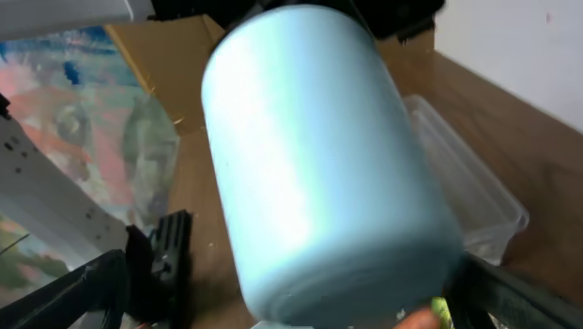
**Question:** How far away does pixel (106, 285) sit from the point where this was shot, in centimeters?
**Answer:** 7.5cm

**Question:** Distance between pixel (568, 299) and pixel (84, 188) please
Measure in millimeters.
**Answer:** 1185mm

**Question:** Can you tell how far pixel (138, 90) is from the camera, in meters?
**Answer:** 0.848m

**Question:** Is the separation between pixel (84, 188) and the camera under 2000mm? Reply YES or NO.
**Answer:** YES

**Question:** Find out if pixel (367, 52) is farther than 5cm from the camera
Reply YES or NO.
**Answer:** YES

